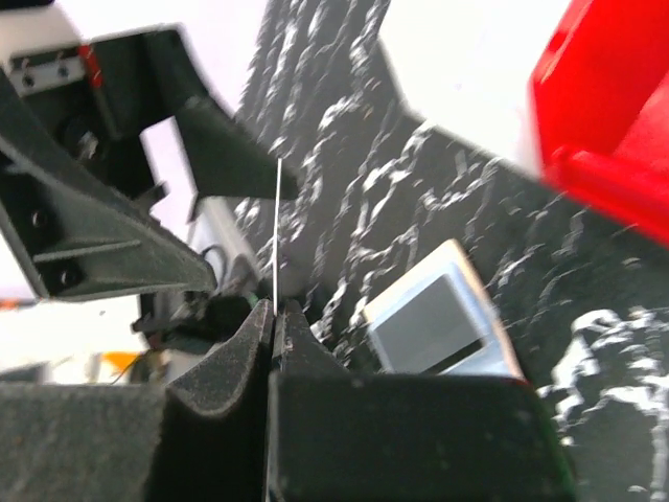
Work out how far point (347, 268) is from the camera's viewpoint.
approximately 426 millimeters
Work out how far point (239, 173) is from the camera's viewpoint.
approximately 266 millimeters
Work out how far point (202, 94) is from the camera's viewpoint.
approximately 255 millimeters
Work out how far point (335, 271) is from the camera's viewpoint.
approximately 443 millimeters
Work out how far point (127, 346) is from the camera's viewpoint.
approximately 446 millimeters
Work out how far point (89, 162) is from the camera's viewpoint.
approximately 225 millimeters
